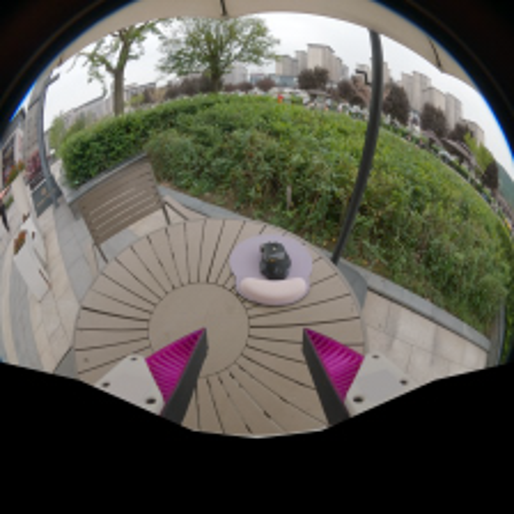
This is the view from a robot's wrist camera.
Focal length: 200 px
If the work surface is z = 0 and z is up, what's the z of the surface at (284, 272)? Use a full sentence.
The surface at (284, 272) is 2.4cm above the work surface.
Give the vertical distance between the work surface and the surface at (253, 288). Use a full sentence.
Measured up from the work surface, the surface at (253, 288) is at 2.6cm.
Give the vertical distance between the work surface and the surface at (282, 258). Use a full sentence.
The surface at (282, 258) is 4.6cm above the work surface.
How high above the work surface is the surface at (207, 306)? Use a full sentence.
The surface at (207, 306) is 0.0cm above the work surface.
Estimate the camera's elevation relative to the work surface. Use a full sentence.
The camera is 42.8cm above the work surface.
